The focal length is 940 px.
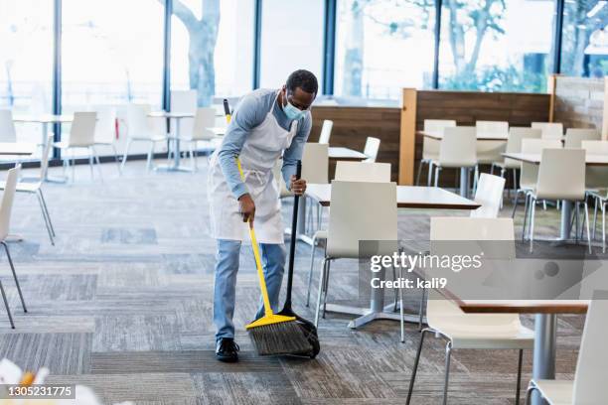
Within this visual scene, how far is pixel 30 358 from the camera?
14.0 feet

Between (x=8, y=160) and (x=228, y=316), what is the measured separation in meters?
7.19

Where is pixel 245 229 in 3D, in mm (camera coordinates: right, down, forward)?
(-272, 128, 4391)

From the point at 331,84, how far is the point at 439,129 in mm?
4758

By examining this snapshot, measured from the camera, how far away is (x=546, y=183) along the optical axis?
731 cm

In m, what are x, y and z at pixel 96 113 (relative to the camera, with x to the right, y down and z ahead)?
(-2.43, -1.04, 11.00)

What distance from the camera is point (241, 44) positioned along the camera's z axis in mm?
14805

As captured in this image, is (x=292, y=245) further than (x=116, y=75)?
No

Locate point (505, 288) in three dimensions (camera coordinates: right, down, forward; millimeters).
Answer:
(615, 263, 2867)

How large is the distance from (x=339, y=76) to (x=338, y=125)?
4.54 meters

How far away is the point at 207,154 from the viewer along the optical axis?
587 inches

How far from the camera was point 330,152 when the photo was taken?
808 centimetres

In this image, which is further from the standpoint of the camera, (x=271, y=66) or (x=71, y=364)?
(x=271, y=66)

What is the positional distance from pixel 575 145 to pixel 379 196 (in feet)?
17.2

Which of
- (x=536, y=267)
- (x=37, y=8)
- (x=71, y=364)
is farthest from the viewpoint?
(x=37, y=8)

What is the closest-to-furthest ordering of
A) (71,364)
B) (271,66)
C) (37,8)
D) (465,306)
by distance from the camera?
(465,306) < (71,364) < (37,8) < (271,66)

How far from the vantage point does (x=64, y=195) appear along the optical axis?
976 centimetres

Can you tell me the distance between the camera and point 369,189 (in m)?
4.87

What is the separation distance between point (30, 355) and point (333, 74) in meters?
11.4

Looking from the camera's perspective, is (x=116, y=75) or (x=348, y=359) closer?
(x=348, y=359)

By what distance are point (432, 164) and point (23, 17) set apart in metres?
5.71

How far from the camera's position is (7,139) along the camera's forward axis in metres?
9.60

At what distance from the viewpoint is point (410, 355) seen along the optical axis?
15.1ft
